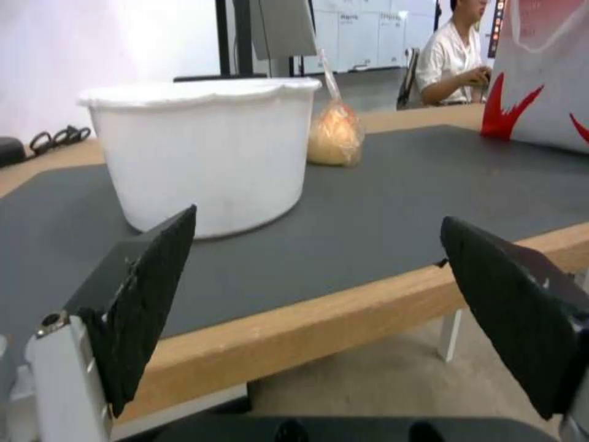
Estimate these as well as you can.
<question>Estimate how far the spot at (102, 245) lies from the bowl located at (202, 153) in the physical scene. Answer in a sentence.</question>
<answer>The vector from the bowl located at (202, 153) to the spot at (102, 245) has a length of 4.8 in.</answer>
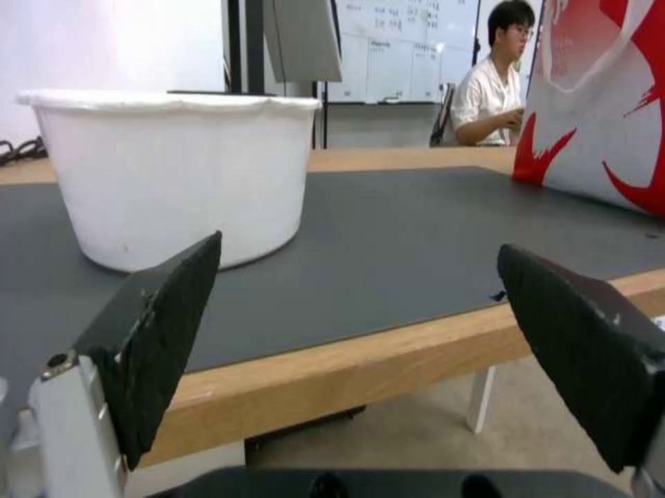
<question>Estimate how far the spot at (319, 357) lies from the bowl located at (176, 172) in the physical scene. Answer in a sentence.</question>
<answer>The vector from the bowl located at (176, 172) to the spot at (319, 357) has a length of 5.1 in.</answer>
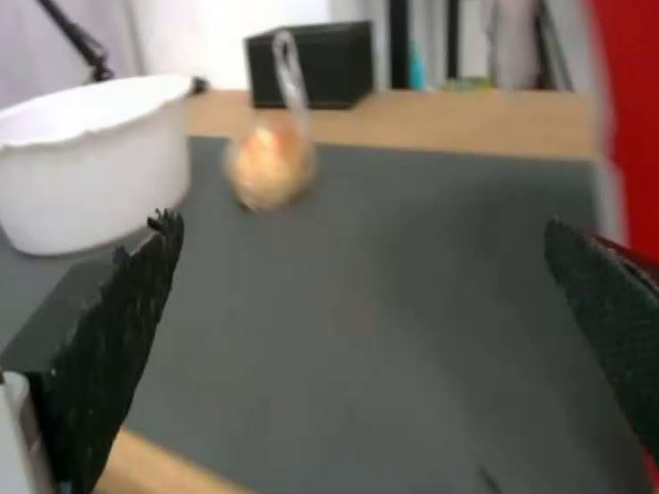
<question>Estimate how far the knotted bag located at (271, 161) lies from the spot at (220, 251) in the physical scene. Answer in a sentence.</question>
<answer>The vector from the spot at (220, 251) to the knotted bag located at (271, 161) has a length of 3.3 in.</answer>
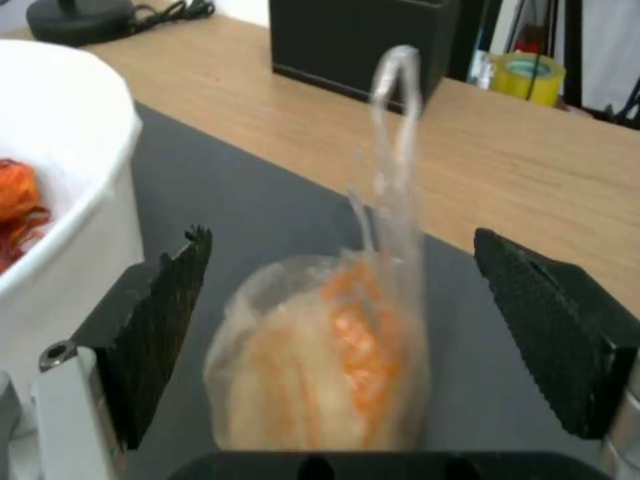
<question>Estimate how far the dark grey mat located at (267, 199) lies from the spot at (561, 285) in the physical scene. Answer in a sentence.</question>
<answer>The vector from the spot at (561, 285) to the dark grey mat located at (267, 199) has a length of 7.5 in.</answer>
